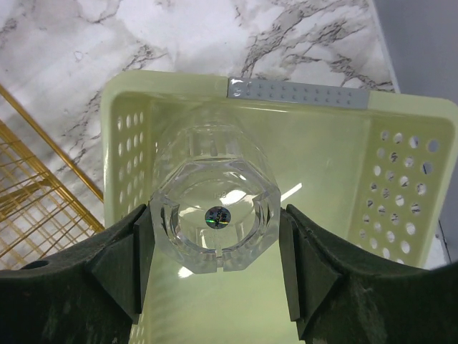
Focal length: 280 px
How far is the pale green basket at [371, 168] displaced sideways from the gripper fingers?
right by 5.1 in
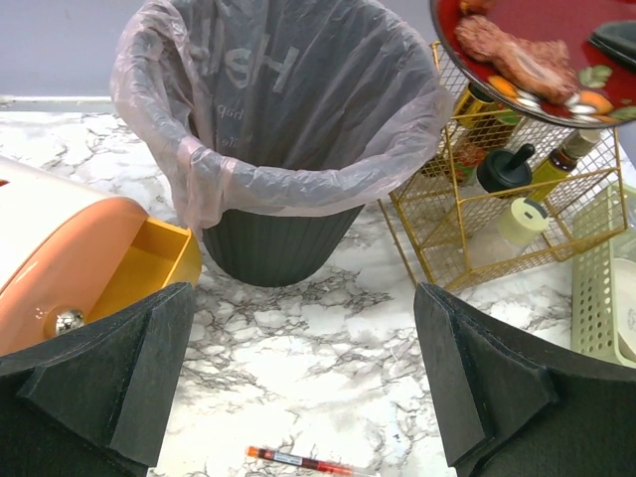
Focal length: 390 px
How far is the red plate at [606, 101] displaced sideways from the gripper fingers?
right by 7.0 in
